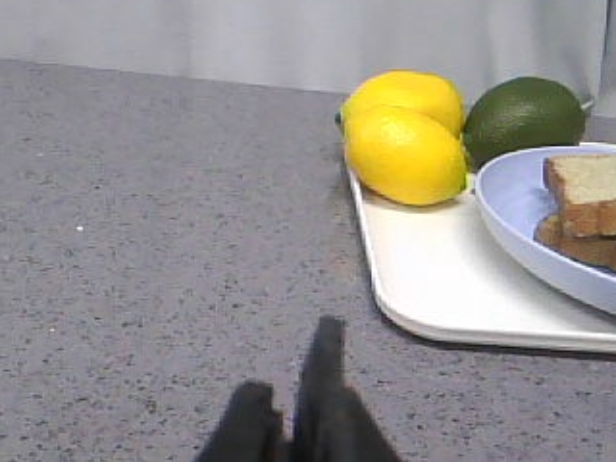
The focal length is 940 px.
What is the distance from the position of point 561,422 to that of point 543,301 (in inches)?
4.09

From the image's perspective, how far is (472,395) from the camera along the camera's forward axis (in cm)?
42.6

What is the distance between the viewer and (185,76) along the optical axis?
0.781m

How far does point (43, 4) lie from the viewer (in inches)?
29.24

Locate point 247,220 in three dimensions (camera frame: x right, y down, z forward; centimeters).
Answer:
(-3.6, -0.6, 55.9)

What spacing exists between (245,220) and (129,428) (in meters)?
0.201

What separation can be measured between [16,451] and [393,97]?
35.0 centimetres

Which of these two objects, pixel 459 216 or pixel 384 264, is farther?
pixel 459 216

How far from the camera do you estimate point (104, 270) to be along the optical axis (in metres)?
0.489

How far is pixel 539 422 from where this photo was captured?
1.354 feet

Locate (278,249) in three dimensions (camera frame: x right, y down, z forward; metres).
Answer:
(-0.017, 0.010, 0.531)

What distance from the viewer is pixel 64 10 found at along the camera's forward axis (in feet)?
2.449

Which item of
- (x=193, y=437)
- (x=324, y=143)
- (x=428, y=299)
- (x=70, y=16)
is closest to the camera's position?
(x=193, y=437)

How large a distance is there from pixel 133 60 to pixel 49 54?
67 millimetres

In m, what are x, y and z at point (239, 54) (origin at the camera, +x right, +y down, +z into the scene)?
(-0.056, -0.145, 0.778)

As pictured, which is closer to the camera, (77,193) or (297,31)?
(77,193)

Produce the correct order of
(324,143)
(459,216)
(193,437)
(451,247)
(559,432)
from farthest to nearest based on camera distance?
(324,143) > (459,216) > (451,247) > (559,432) > (193,437)

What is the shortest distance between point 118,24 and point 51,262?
32.4 centimetres

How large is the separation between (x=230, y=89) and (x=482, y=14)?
0.215 meters

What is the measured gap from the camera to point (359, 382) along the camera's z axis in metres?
0.426

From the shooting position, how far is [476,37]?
78.4 centimetres

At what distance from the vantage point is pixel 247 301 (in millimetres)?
477
